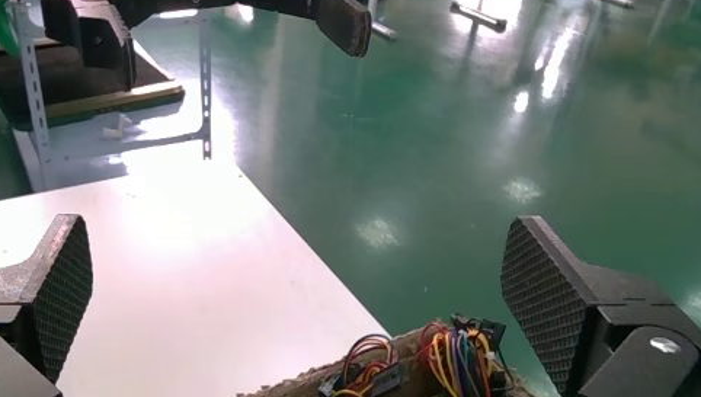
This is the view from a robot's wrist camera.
Give me the depth of the spot at <230, 54>. In meters, please. Just the number.
3.31

Depth ordering question: the spot at <146, 233> in front of the spot at <421, 67> relative to the camera?
yes

How far does the camera sit from the spot at <485, 151> in meters? Just the number.
2.70

Depth reading at the spot at <377, 242> in meters? Just the number.
2.11

